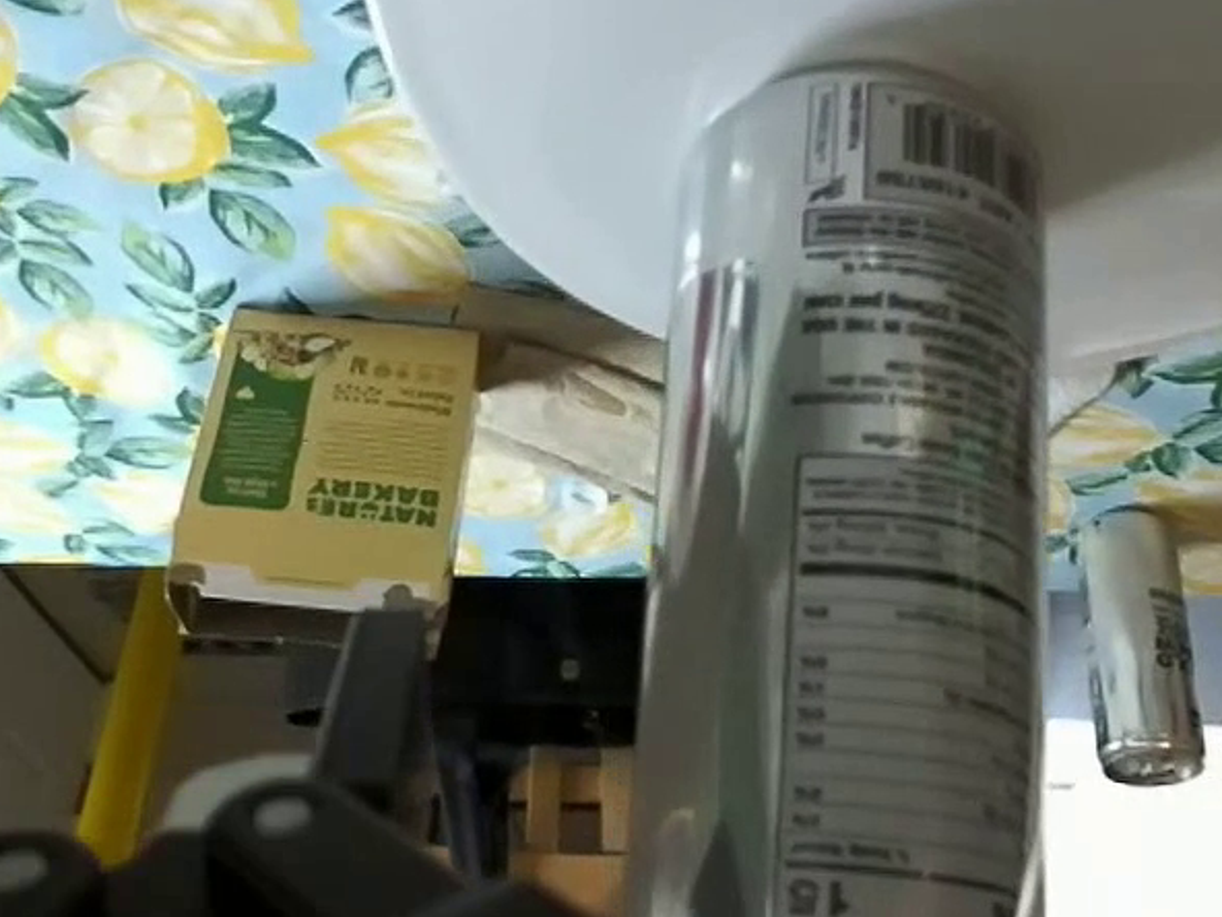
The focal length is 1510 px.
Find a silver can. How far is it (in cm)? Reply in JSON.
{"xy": [837, 796], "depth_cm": 16.9}
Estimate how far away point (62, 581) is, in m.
2.838
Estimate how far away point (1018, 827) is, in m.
0.174
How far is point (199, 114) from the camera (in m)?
0.674
